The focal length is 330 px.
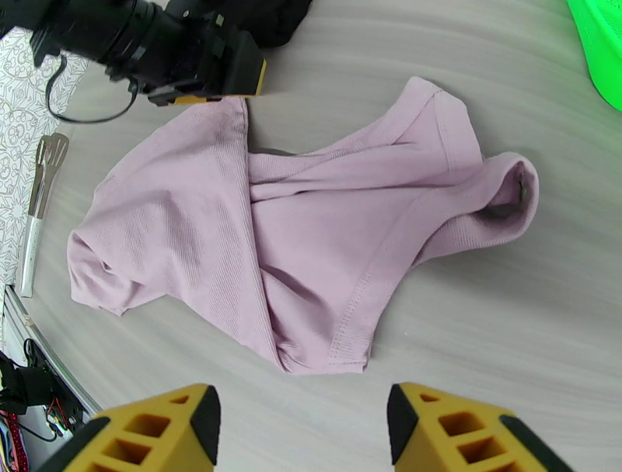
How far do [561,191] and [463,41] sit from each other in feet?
0.528

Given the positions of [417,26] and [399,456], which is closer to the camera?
[399,456]

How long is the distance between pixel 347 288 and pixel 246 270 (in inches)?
3.25

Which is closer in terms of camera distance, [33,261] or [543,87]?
[543,87]

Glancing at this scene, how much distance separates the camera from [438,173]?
22.3 cm

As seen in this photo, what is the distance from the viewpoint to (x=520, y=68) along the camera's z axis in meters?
0.211

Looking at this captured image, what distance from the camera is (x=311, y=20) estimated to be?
0.946 feet

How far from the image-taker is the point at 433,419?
2.59 inches

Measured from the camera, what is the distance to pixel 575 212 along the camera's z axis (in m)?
0.182

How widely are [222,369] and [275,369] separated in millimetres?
50

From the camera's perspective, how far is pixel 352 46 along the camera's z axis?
26.6cm

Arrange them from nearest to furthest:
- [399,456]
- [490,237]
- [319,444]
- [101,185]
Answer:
1. [399,456]
2. [490,237]
3. [319,444]
4. [101,185]

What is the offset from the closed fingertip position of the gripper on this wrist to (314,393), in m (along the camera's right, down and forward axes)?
(0.002, 0.067, 0.137)

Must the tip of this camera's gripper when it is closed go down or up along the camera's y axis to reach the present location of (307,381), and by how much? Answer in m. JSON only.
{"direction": "down", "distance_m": 0.058}

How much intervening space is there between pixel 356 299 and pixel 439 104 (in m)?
0.163

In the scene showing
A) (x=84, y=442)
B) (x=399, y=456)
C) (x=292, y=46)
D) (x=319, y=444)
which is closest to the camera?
(x=84, y=442)

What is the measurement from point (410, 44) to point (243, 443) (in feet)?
1.266

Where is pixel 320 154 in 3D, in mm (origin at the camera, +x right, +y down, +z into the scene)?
(10, -67, 257)

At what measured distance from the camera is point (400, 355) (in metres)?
0.213

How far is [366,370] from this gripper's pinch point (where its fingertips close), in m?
0.142

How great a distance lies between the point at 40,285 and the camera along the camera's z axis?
0.389 meters

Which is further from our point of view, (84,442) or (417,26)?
(417,26)

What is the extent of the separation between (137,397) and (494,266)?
359 mm

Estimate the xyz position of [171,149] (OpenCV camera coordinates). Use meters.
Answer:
(-0.145, -0.095, 0.316)

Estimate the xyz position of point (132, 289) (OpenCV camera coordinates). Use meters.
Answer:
(-0.180, 0.051, 0.296)

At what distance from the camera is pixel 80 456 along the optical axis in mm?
42

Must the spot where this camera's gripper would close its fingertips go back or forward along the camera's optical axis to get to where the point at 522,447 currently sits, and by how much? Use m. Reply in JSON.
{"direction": "back", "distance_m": 0.044}
